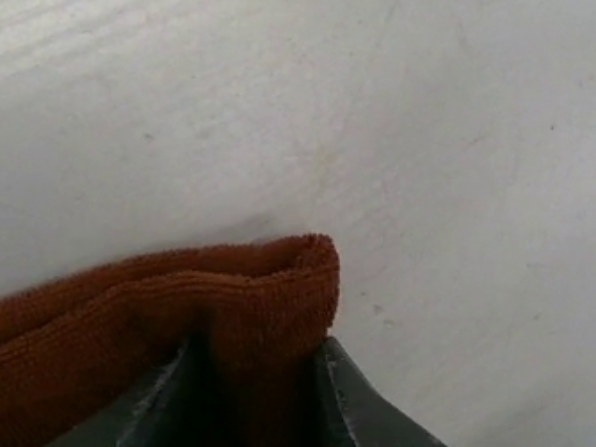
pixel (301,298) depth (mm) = 141
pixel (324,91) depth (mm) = 157
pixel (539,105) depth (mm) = 179
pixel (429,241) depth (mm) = 172
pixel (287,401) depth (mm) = 146
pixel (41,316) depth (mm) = 136
